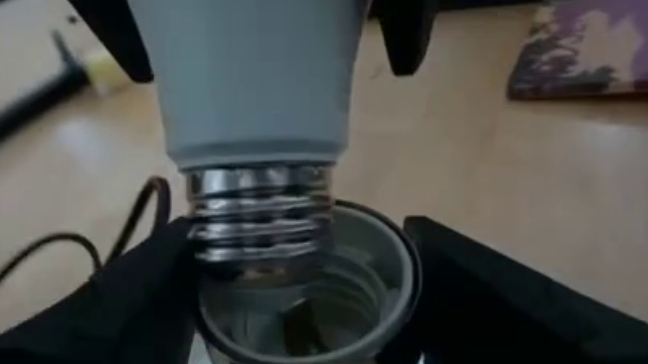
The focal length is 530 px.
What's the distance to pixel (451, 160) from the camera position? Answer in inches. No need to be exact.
11 in.
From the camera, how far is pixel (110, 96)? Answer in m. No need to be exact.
0.46 m.
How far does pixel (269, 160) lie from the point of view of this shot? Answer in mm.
86 mm.
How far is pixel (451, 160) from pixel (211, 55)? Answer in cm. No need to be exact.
21 cm.
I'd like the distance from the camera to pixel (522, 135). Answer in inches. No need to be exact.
11 in.
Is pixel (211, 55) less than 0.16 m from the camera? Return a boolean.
True
